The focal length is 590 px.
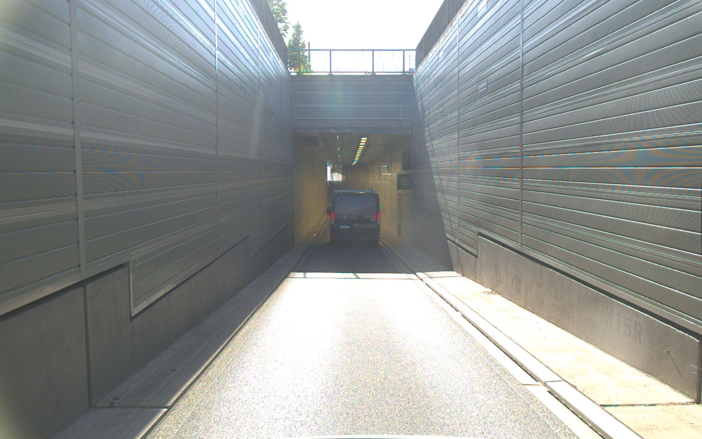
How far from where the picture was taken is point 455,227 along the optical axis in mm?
15261

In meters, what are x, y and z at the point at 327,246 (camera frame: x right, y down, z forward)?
(-1.17, 1.18, 23.56)

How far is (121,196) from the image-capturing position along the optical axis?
5193 millimetres

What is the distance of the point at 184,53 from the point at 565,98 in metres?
4.88

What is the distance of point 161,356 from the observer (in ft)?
19.9

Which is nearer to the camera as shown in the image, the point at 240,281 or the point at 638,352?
the point at 638,352

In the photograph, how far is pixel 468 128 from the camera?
44.3 feet

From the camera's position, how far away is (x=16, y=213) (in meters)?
3.53

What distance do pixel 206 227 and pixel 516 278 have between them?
17.0 ft

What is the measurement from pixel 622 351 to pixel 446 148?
34.9 feet

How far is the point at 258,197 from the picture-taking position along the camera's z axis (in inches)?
537

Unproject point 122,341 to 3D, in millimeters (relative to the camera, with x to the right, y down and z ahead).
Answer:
(-2081, 1063, 5236)

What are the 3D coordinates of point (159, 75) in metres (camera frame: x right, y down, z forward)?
(-2.09, -1.42, 6.26)

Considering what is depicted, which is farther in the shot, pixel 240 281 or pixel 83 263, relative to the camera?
pixel 240 281

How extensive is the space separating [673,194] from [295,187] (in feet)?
66.2

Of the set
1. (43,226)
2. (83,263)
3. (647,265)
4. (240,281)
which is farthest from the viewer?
(240,281)

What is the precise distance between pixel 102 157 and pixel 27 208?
1240 millimetres

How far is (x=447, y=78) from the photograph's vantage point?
52.7ft

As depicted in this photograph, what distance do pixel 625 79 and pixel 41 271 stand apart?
5554 millimetres

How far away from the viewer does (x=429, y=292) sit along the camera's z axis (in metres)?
11.4

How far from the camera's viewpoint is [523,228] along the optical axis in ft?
31.2

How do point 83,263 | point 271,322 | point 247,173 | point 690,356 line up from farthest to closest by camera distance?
point 247,173 > point 271,322 > point 690,356 > point 83,263

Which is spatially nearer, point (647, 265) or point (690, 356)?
point (690, 356)
